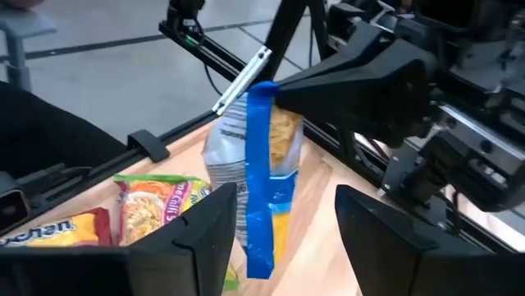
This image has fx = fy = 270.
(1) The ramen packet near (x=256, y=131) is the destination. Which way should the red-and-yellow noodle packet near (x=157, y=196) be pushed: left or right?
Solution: Right
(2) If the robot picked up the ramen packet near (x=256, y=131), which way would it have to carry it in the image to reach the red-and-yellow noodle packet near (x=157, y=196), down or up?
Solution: Down
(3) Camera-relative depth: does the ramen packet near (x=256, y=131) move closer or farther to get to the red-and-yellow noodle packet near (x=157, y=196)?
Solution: Farther
